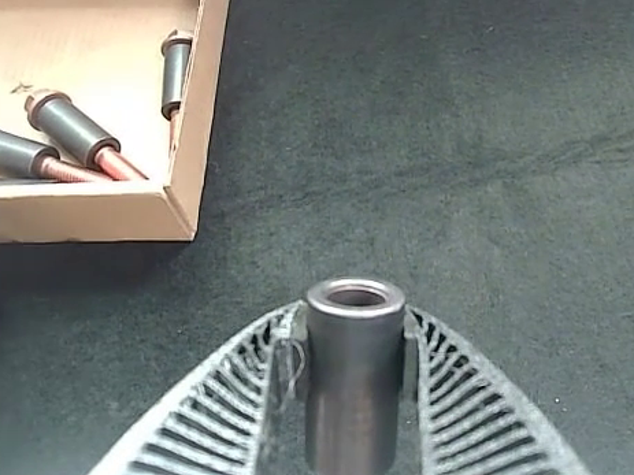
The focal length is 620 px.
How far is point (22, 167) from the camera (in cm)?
26.4
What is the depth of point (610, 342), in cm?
24.2
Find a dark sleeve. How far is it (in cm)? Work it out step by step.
Pixel: (353, 393)
Opposite edges: (308, 381), (401, 381)
Apparent size = 401 - 308 = 93 px
Physical size ≈ 1.8 cm
Depth = focal length × physical size / apparent size = 620 × 1.8 / 93 = 12.0 cm
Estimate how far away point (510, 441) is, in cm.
9.1
